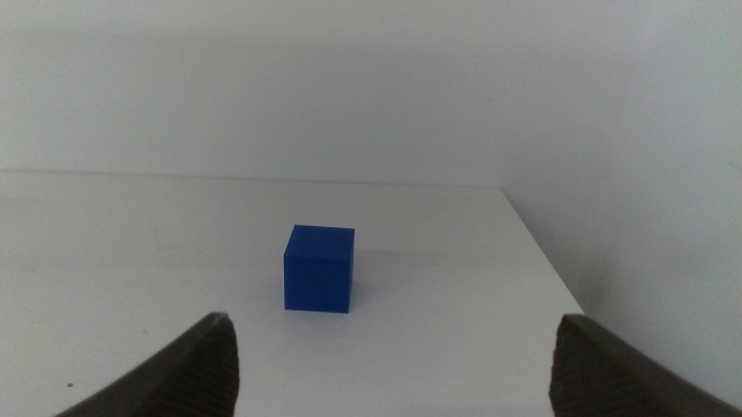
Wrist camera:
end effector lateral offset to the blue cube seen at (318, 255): 4.8 cm to the left
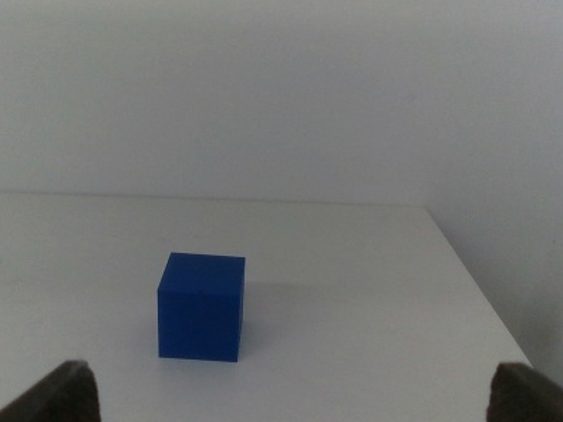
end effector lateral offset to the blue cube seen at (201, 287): 4.6 cm to the left
